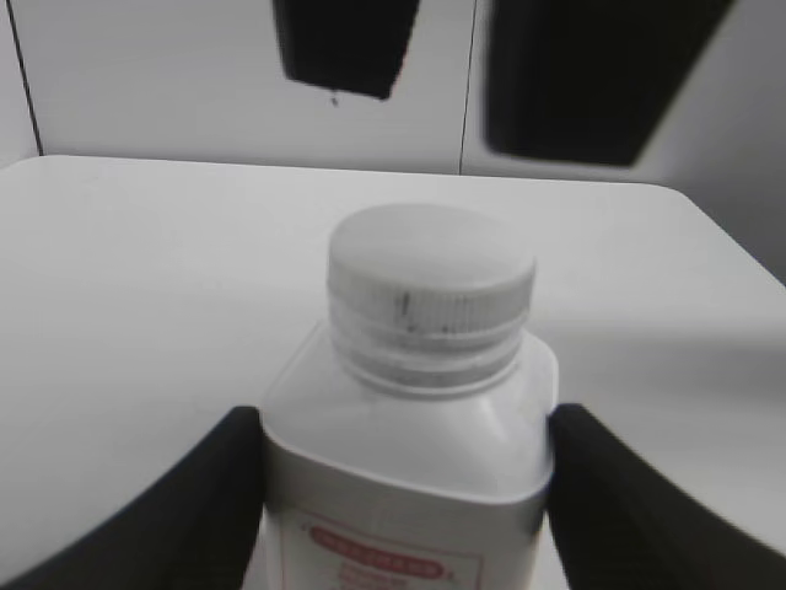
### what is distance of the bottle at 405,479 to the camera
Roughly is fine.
9 centimetres

